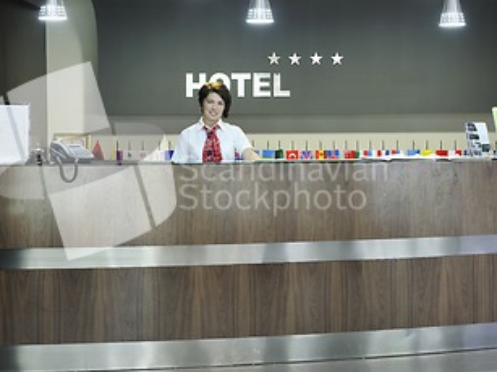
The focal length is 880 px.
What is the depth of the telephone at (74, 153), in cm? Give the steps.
Edge pixels: (49, 150), (93, 155)
True span across the view: about 25.8 cm
Span in pixels = sqrt((93 - 49)^2 + (155 - 150)^2) = 44 px
Depth = focal length * true span / span in pixels = 880 * 25.8 / 44 = 516.0 cm
